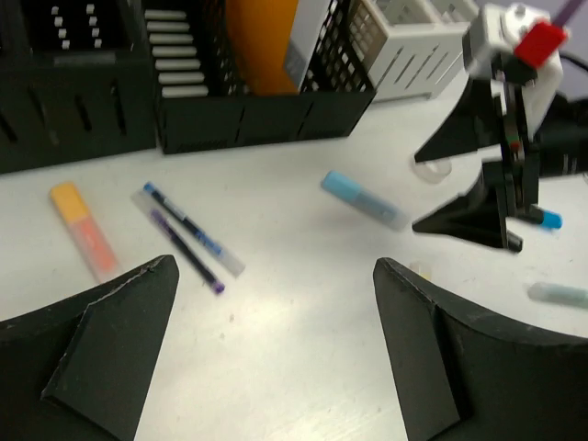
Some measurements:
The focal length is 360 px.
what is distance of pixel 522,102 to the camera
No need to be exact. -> about 9 inches
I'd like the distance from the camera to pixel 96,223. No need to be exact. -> about 14 inches
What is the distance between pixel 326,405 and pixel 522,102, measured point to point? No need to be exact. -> about 12 inches
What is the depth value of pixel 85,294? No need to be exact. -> about 4 inches
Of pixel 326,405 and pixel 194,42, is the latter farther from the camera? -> yep
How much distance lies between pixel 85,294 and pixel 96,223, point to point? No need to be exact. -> about 11 inches
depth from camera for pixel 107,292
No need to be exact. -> about 4 inches
